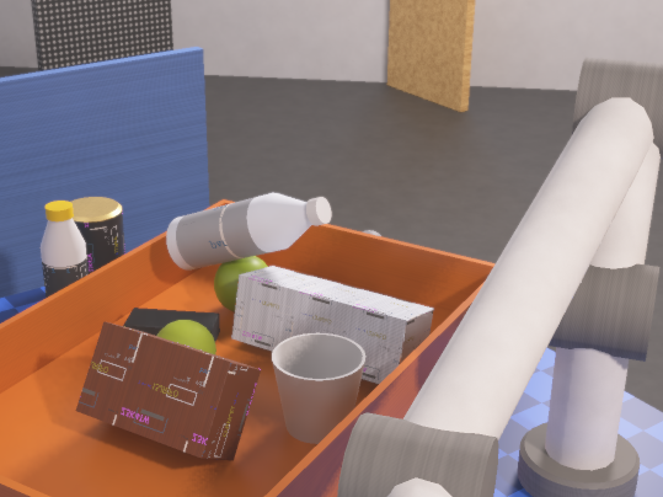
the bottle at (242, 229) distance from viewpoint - 121 centimeters
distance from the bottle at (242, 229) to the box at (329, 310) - 14 centimeters
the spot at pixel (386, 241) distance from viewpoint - 132 centimeters
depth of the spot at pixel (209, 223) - 123 centimeters
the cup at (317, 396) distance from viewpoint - 102 centimeters
